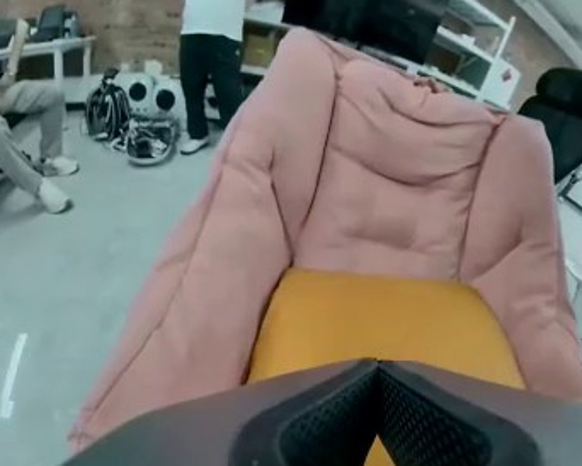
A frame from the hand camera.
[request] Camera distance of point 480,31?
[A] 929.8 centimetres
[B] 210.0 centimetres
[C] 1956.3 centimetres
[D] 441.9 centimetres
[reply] B
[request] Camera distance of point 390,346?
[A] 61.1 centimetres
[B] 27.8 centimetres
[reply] B
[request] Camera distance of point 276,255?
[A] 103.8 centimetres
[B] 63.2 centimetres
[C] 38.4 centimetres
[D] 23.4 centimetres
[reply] C
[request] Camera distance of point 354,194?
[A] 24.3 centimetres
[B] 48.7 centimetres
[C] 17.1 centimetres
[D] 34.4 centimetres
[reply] B
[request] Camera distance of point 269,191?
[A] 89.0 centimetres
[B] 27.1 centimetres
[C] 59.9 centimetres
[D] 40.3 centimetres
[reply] D
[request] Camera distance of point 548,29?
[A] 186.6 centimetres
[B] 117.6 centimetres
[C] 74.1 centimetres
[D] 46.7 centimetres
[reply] A
